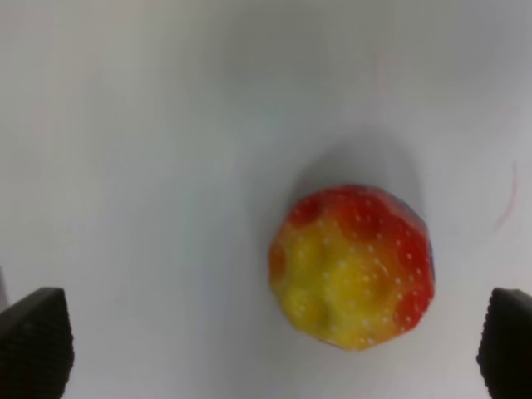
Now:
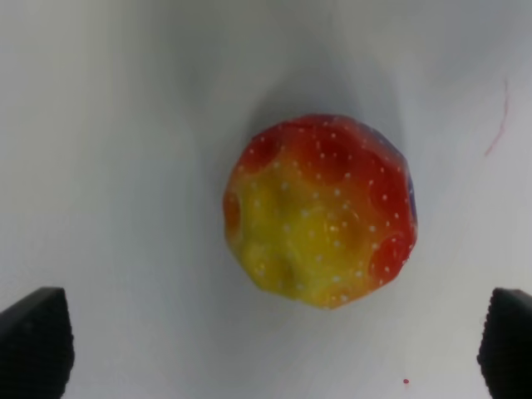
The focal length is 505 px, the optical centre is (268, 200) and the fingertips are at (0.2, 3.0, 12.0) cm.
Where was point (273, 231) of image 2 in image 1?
[314, 278]
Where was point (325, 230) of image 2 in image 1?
[358, 280]
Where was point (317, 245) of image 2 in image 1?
[351, 292]
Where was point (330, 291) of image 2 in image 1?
[359, 334]
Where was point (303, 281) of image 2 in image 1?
[337, 323]
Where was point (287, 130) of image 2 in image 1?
[328, 195]
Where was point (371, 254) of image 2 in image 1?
[396, 304]
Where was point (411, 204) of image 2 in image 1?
[431, 264]
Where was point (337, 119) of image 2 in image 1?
[371, 189]
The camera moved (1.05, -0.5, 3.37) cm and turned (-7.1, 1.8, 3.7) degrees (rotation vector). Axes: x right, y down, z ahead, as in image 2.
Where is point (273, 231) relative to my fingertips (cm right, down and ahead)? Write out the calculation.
In image 1: (314, 278)
Lens distortion: small
Without the rotation = (314, 278) rotated by (7.1, -1.8, -3.7) degrees = (300, 212)
Disparity in x = 300 − 273 = 27 px
Pixels from centre = 300 − 268 = 32 px
Depth = (focal length × move right − pixels from centre × move ahead) ÷ disparity = (505 × 1.05 − 32 × 3.37) ÷ 27 = (530.25 − 107.84) ÷ 27 = 422.41 ÷ 27 = 15.6 cm
Right of the camera = (x − centre x) × depth ÷ focal length = (273 − 268) × 15.6 ÷ 505 = 0.2 cm
Down from the camera = (y − centre y) × depth ÷ focal length = (231 − 200) × 15.6 ÷ 505 = 1.0 cm
Offset = (right, down, depth) − fingertips = (0.2, 1.0, 15.6) − (0.2, 3.0, 12.0) = (0.0, -2.0, 3.6) cm
Between the fingers? no
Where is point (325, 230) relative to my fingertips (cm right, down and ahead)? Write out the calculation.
In image 1: (358, 280)
Lens distortion: small
Without the rotation = (358, 280) rotated by (7.1, -1.8, -3.7) degrees = (344, 211)
Disparity in x = 344 − 325 = 19 px
Pixels from centre = 344 − 268 = 76 px
Depth = (focal length × move right − pixels from centre × move ahead) ÷ disparity = (505 × 1.05 − 76 × 3.37) ÷ 19 = (530.25 − 256.12) ÷ 19 = 274.13 ÷ 19 = 14.4 cm
Right of the camera = (x − centre x) × depth ÷ focal length = (325 − 268) × 14.4 ÷ 505 = 1.6 cm
Down from the camera = (y − centre y) × depth ÷ focal length = (230 − 200) × 14.4 ÷ 505 = 0.9 cm
Offset = (right, down, depth) − fingertips = (1.6, 0.9, 14.4) − (0.2, 3.0, 12.0) = (1.4, -2.1, 2.4) cm
Between the fingers? no
